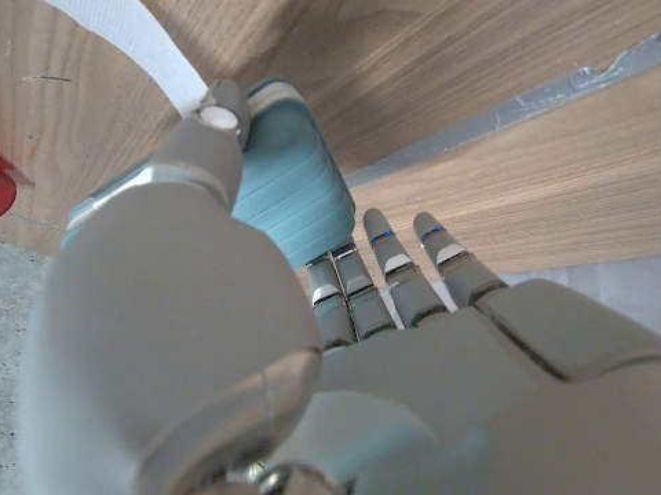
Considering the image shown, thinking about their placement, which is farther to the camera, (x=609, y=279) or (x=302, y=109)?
(x=609, y=279)

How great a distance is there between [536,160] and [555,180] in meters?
0.033

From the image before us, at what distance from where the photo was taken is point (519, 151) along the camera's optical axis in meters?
0.211

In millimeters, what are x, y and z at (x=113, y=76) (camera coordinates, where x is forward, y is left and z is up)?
(206, 140, 102)

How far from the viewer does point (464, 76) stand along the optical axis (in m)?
0.169

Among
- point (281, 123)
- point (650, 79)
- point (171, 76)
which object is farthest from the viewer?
point (171, 76)

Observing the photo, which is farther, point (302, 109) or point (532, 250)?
point (532, 250)

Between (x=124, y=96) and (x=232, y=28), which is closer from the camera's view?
(x=232, y=28)

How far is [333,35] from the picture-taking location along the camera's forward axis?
0.160m

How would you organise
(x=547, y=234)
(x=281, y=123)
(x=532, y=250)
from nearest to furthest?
(x=281, y=123) → (x=547, y=234) → (x=532, y=250)

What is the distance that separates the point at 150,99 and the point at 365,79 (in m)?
0.151

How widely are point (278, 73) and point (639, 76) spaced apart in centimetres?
19.2

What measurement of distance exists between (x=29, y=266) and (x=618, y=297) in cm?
97.2

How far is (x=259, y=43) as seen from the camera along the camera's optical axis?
0.170 m

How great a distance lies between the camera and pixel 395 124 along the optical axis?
206mm

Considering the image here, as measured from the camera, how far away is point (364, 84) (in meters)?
0.183

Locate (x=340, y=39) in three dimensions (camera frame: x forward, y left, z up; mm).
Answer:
(161, -6, 99)

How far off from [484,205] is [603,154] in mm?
87

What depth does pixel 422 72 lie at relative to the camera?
17.0cm

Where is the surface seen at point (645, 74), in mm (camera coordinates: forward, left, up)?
(153, -160, 81)

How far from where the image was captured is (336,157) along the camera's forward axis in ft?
0.801

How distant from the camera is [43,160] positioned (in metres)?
0.313

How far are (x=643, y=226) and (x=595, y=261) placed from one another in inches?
3.20
